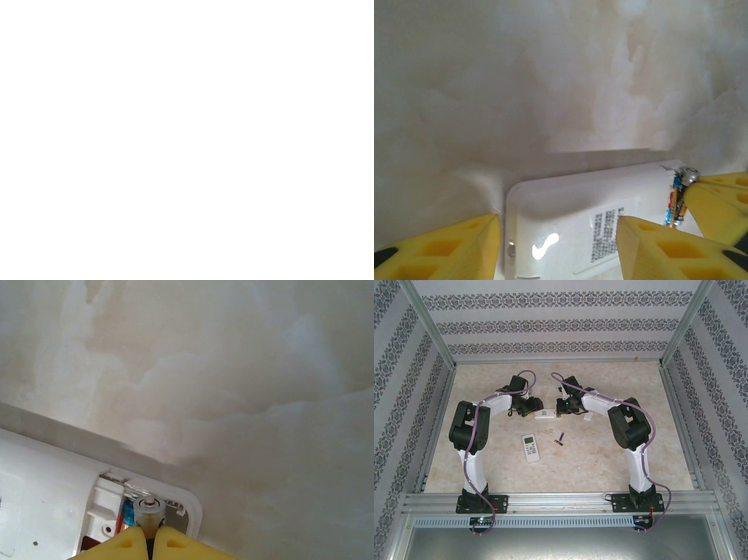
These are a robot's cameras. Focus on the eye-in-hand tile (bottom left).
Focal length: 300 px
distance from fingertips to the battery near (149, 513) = 0.013 m
